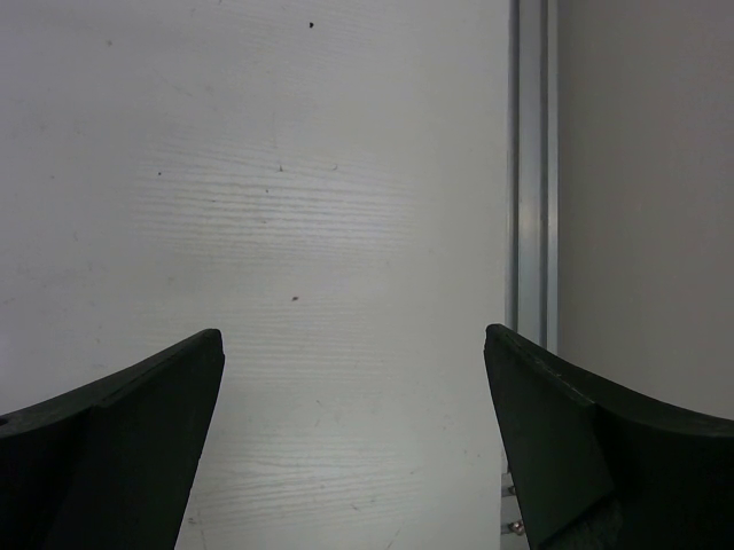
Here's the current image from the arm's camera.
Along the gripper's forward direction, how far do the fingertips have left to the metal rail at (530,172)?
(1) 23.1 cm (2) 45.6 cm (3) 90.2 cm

1

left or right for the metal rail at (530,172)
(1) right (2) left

1

